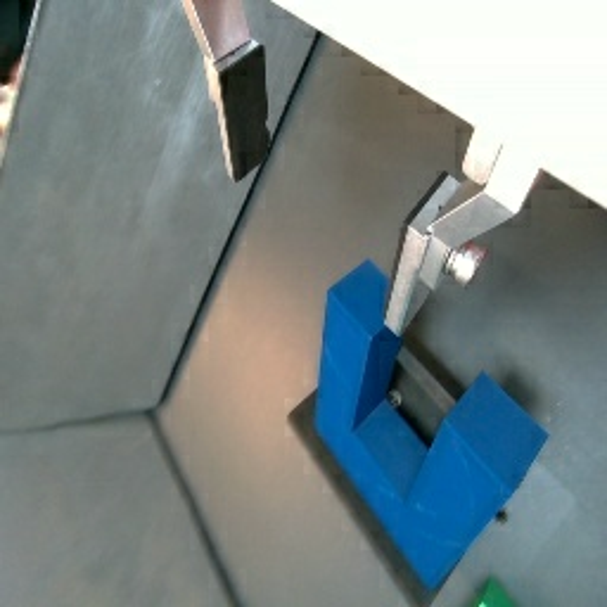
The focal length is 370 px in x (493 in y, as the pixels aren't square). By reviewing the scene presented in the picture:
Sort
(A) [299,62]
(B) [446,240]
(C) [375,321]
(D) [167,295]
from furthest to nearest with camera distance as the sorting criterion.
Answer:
(D) [167,295] > (A) [299,62] > (C) [375,321] > (B) [446,240]

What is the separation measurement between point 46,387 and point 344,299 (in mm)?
363

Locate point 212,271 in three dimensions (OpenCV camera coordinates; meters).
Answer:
(-0.082, -0.023, 0.360)

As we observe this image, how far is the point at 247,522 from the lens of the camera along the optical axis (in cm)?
32.2

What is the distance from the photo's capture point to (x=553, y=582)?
19.7cm

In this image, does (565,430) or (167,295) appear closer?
(565,430)

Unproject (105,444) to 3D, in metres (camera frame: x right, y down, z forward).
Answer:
(-0.204, 0.113, 0.391)

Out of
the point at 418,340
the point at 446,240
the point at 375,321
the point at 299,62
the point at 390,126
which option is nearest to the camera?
the point at 446,240

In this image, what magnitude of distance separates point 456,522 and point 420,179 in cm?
16.8

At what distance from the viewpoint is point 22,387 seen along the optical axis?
0.388 meters

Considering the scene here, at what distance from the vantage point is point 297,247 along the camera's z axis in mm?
314

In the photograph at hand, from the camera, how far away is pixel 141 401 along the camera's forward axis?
39.3 cm

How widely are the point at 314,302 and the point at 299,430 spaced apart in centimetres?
8.1

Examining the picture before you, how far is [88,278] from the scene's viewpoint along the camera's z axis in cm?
36.1

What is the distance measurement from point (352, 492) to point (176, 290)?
0.225 m

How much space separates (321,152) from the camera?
30.7 cm

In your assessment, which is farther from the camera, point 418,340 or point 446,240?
point 418,340

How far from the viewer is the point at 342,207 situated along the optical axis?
11.48 inches

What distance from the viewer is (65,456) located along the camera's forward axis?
1.263ft

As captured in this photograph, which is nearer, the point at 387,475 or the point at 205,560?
the point at 387,475

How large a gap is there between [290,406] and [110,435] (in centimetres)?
22.1

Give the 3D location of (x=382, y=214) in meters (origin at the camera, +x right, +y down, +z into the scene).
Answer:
(0.063, -0.049, 0.271)

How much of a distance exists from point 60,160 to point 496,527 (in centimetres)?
40.4
